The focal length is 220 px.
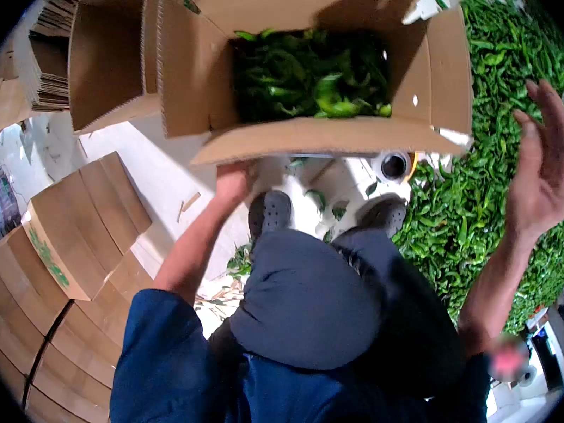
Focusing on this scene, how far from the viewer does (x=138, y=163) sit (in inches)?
22.60

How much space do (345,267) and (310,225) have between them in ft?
1.301

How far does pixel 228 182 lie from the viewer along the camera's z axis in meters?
0.462

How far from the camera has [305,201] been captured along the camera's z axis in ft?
1.940

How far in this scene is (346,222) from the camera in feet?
1.997

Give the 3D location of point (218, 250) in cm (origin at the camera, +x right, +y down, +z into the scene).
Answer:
(-21.3, 13.2, 69.9)

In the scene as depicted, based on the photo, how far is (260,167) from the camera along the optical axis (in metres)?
0.558

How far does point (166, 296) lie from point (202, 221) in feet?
0.598

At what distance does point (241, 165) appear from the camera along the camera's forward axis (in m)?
0.472

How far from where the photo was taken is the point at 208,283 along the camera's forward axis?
0.785m

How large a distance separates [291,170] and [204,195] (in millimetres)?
265

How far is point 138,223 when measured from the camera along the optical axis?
59.2 cm

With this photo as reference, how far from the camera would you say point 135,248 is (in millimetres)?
713

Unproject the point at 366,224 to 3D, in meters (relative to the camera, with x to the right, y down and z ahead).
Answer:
(0.247, 0.037, 0.597)

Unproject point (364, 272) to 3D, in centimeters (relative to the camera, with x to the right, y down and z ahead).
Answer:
(19.0, 14.1, 45.8)
